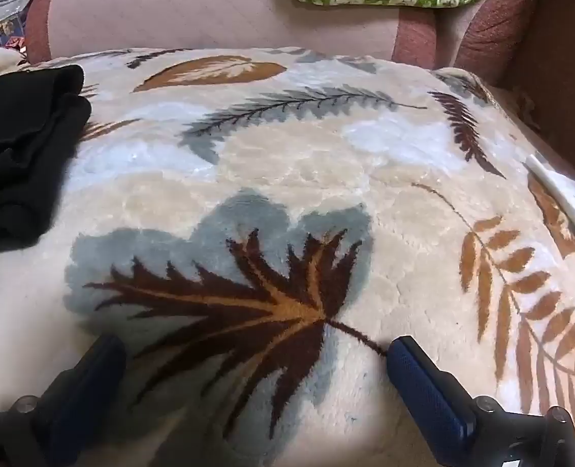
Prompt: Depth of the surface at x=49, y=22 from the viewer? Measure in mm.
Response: About 348 millimetres

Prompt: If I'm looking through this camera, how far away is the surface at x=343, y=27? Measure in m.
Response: About 0.425 metres

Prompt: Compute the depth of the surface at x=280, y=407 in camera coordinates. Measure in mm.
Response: About 94 millimetres

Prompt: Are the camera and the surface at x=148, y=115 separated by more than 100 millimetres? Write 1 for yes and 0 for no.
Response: 1

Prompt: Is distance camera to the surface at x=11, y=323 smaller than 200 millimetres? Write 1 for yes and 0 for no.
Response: 1

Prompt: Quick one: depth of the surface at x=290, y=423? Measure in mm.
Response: About 91 millimetres

